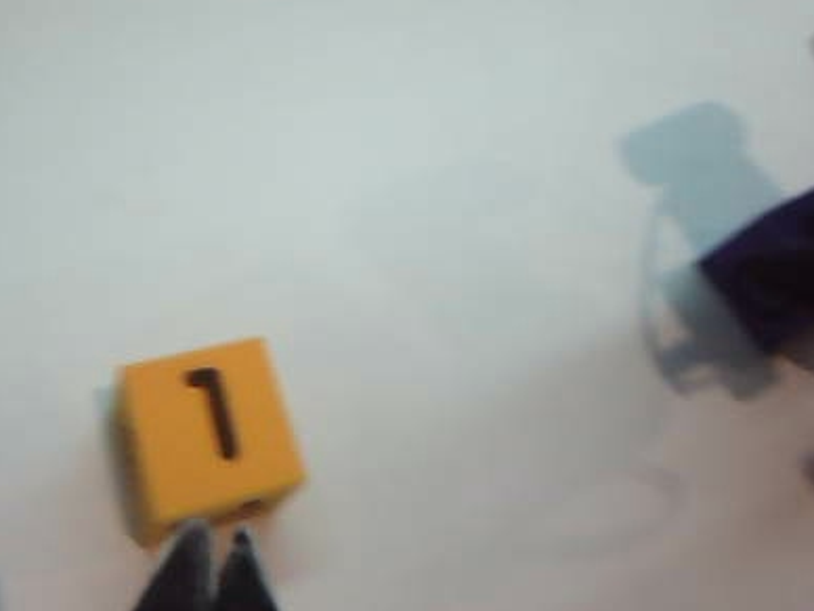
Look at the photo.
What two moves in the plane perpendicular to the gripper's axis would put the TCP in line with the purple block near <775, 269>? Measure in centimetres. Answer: right by 21.0 cm, down by 15.7 cm
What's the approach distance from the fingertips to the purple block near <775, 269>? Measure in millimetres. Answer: about 288 mm
